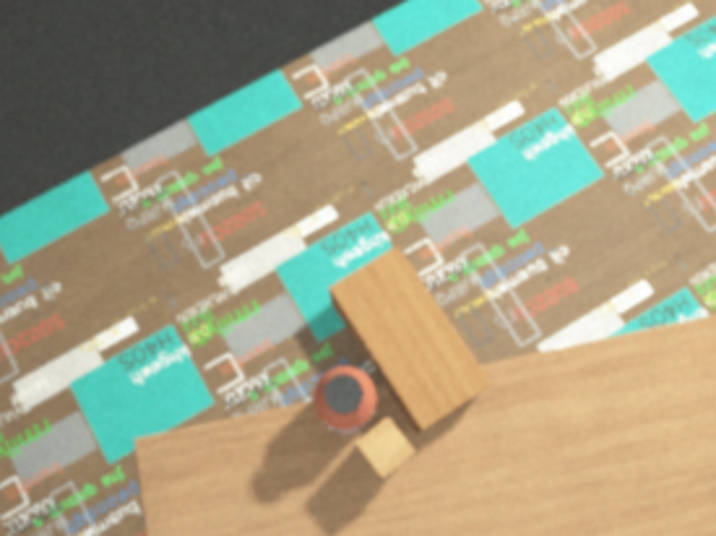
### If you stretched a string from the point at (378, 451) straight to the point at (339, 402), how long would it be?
6cm.

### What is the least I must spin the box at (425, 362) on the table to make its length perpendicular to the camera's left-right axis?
34°.

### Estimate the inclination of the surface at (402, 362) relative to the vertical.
89°.

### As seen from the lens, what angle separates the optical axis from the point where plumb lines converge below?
15°.

